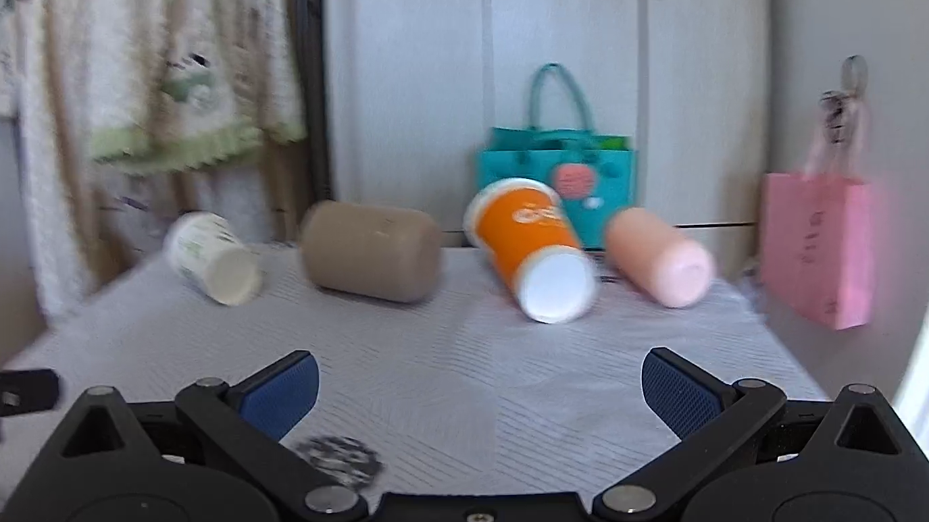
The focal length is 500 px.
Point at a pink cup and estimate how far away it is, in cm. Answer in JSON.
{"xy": [659, 256], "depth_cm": 37.5}
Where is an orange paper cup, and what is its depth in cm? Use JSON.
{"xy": [532, 246], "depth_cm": 36.9}
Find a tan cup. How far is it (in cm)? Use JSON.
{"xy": [371, 258], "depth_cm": 37.3}
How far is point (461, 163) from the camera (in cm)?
109.2
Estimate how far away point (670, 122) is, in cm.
107.7
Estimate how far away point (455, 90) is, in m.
1.042
